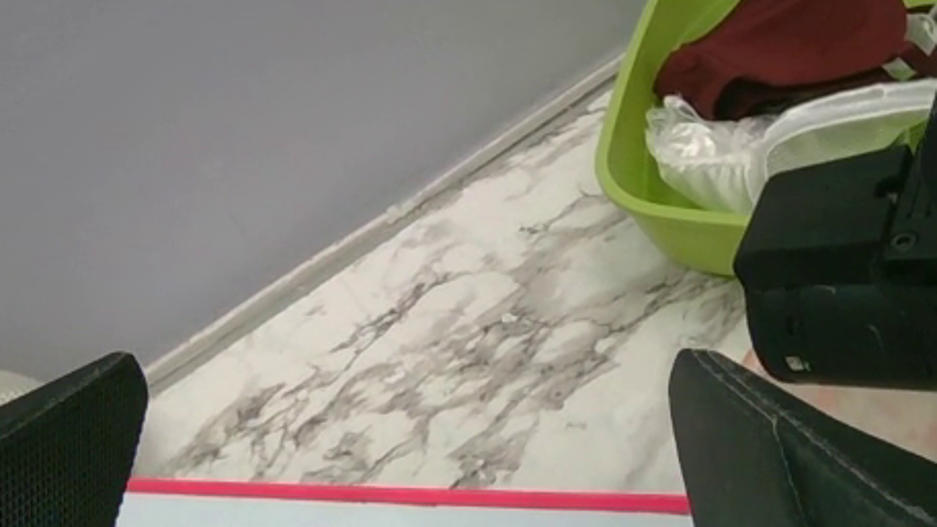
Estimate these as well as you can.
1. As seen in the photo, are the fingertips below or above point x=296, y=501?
above
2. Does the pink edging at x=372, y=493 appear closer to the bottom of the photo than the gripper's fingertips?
yes
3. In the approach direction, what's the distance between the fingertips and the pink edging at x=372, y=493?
about 6.4 cm
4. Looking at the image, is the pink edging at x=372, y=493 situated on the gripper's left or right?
left
